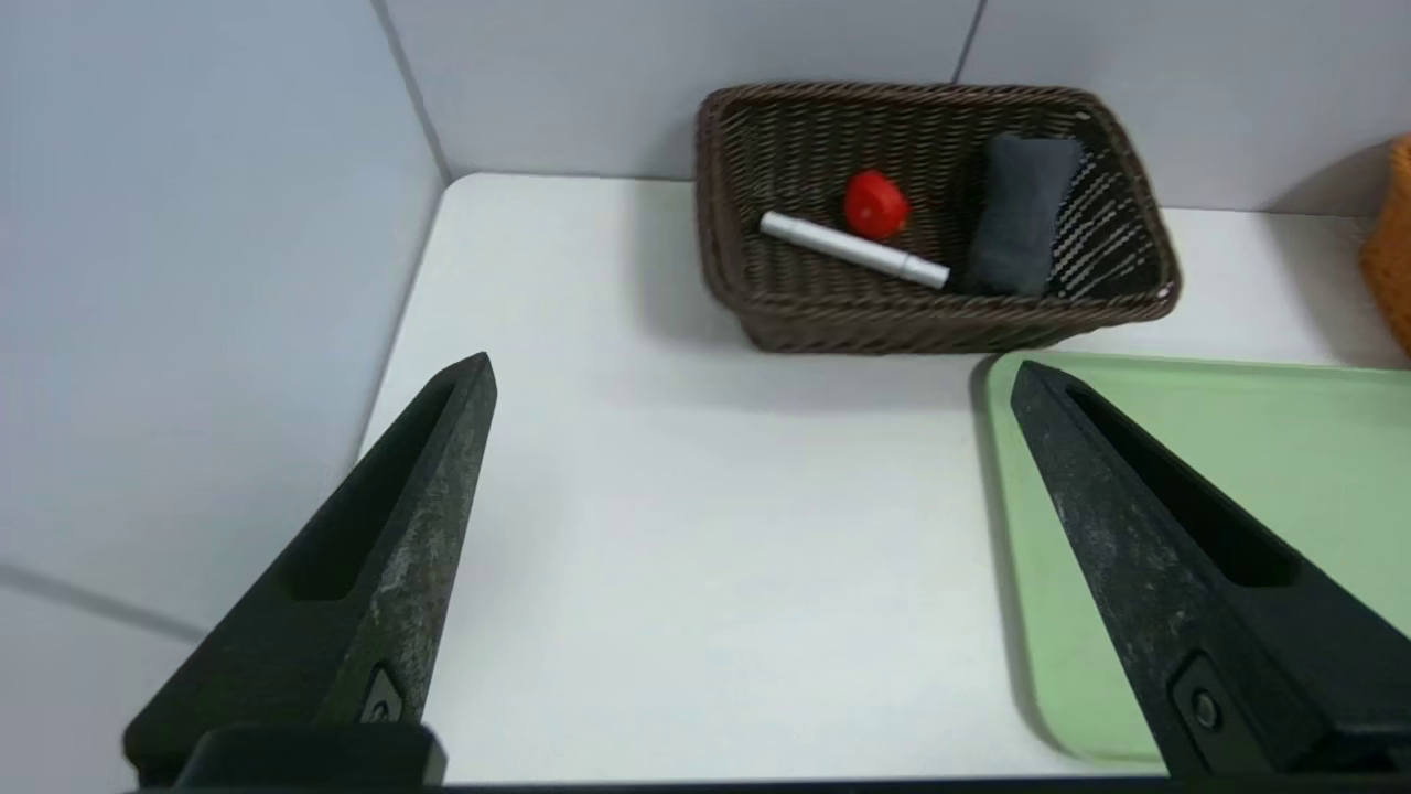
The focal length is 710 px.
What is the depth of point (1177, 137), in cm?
53.5
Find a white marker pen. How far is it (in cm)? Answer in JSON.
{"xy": [800, 233], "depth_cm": 54.3}
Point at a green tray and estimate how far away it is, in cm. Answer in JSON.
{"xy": [1291, 433], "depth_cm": 48.7}
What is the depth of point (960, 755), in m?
0.386
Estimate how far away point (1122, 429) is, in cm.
10.0
